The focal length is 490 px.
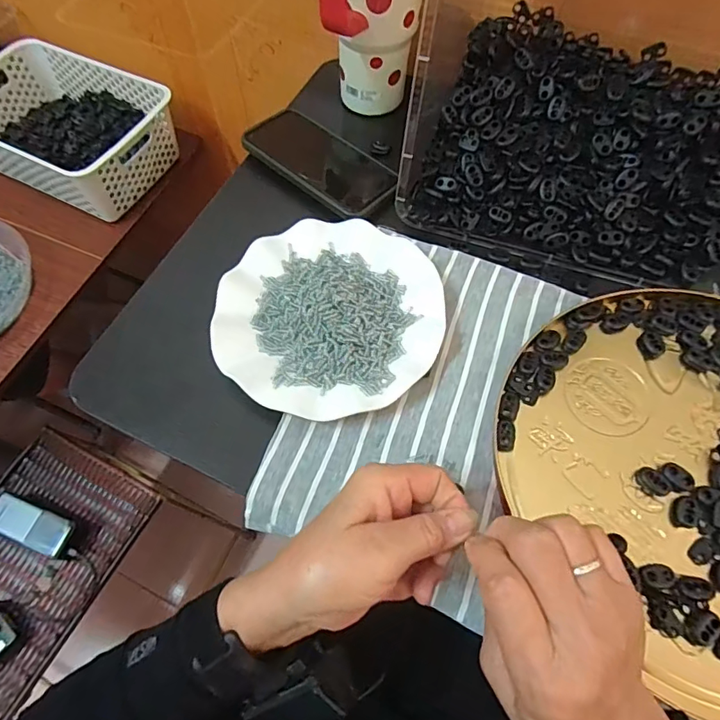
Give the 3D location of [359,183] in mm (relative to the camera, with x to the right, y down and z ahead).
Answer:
(-2, -221, 602)

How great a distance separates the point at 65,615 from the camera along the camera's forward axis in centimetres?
69.6

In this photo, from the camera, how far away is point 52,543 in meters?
0.698

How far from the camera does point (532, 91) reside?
427 millimetres

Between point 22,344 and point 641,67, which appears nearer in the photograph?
point 641,67

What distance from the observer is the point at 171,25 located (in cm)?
66.2

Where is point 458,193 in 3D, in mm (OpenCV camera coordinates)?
(90, -153, 445)

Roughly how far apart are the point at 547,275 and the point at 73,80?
2.776 feet

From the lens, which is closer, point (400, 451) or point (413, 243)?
point (400, 451)

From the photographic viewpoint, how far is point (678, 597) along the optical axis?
32.4 cm

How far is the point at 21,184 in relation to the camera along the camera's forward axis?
2.480 feet

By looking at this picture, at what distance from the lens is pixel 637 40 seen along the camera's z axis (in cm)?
42.4

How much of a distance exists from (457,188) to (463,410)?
0.205 m

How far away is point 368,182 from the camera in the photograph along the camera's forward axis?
0.599 m

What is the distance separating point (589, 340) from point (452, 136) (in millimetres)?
216

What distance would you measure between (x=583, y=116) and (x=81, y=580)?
859mm

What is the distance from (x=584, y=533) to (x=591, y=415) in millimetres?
154

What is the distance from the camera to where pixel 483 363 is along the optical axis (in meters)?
0.402

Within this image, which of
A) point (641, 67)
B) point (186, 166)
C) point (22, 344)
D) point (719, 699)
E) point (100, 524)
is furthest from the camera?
point (186, 166)

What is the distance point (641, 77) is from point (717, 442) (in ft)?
1.021

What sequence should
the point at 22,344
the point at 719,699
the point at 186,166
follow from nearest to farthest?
the point at 719,699 → the point at 22,344 → the point at 186,166

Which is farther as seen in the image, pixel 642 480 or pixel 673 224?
pixel 673 224

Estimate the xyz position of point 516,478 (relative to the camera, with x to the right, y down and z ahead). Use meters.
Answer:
(0.111, 0.084, 0.358)
